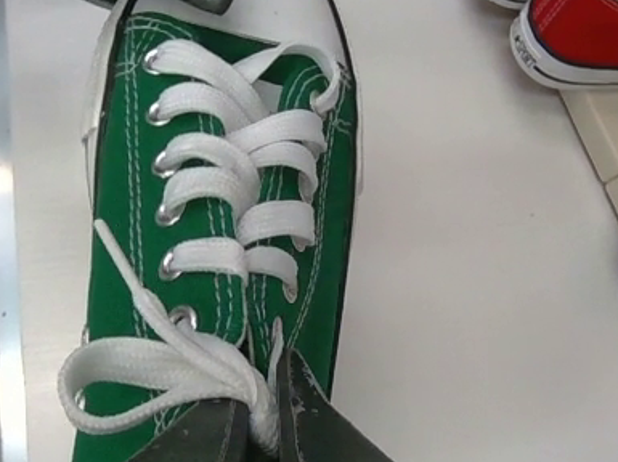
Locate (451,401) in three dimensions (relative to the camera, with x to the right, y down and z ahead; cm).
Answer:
(8.8, 10.6, 38.6)

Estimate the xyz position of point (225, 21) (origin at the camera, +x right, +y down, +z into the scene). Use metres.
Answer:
(-0.025, -0.062, 0.190)

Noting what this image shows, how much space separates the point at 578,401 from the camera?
398 mm

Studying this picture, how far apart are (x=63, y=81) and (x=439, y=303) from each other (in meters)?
0.286

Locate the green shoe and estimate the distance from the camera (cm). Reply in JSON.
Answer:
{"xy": [227, 182], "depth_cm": 15.7}

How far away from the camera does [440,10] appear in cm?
47.9

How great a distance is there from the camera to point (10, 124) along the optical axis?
40.1 cm

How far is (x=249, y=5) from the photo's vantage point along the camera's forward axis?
7.66 inches

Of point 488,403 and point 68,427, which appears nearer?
point 68,427

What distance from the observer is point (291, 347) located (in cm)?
14.8

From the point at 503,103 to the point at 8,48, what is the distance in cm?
34.1

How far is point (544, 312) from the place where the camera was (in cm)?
41.5

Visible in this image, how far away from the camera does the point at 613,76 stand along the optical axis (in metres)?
0.423

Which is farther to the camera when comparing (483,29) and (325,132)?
(483,29)

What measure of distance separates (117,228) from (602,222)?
381 millimetres

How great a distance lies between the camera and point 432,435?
377mm

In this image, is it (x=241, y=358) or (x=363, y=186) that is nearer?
(x=241, y=358)

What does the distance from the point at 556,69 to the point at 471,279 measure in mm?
145
